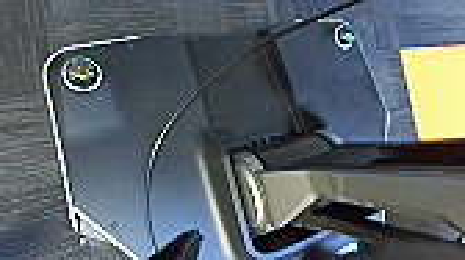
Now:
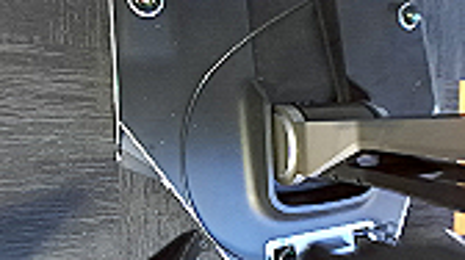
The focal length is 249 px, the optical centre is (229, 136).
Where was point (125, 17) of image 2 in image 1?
[64, 97]
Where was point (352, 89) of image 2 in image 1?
[307, 118]
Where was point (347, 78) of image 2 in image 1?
[300, 108]
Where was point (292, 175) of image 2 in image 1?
[263, 224]
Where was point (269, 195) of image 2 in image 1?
[247, 247]
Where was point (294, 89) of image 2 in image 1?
[252, 128]
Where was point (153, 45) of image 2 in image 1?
[98, 118]
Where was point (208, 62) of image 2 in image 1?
[160, 122]
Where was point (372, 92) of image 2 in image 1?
[325, 117]
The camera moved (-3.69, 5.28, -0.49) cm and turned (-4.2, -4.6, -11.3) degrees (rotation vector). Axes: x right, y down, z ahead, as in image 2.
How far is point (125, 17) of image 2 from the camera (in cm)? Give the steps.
In image 1: (64, 97)
Lens distortion: small
Without the rotation = (64, 97) rotated by (4.2, 4.6, 11.3) degrees = (101, 51)
Shift in y = 51 - 17 = 34 px
Pixels from centre = 51 - 136 = -85 px
Depth = (focal length × move down - pixels from centre × move ahead) / shift = (249 × 5.28 - (-85) × (-0.49)) / 34 = (1314.72 - 41.65) / 34 = 1273.07 / 34 = 37.4 cm
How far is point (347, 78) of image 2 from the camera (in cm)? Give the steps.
In image 1: (300, 108)
Lens distortion: small
Without the rotation = (300, 108) rotated by (4.2, 4.6, 11.3) degrees = (329, 105)
Shift in y = 105 - 78 = 27 px
Pixels from centre = 105 - 136 = -31 px
Depth = (focal length × move down - pixels from centre × move ahead) / shift = (249 × 5.28 - (-31) × (-0.49)) / 27 = (1314.72 - 15.19) / 27 = 1299.53 / 27 = 48.1 cm
